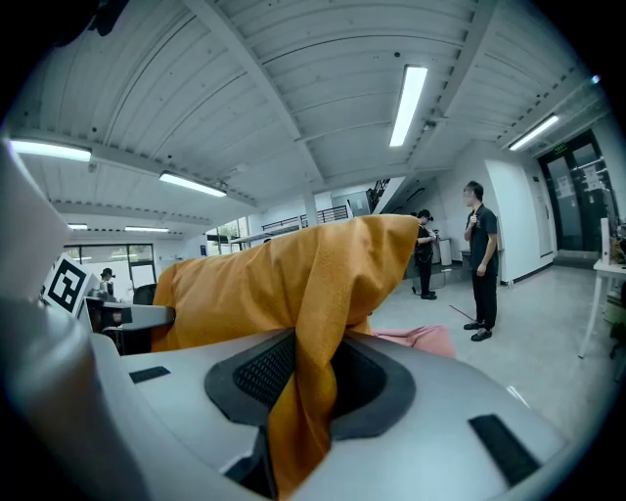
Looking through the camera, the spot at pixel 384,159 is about nine feet away.
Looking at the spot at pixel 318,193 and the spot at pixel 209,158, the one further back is the spot at pixel 318,193.
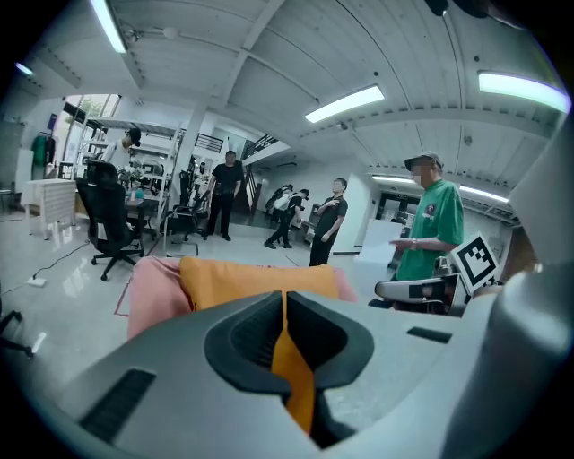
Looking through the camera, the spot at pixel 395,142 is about seven feet away.
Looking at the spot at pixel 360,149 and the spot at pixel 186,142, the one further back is the spot at pixel 360,149.
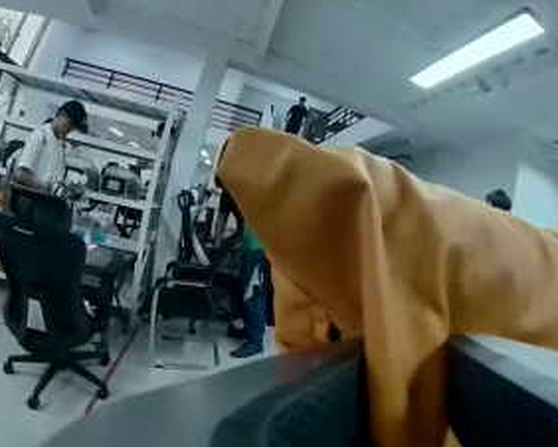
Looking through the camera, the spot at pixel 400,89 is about ten feet away.
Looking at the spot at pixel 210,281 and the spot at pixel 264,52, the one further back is the spot at pixel 264,52.
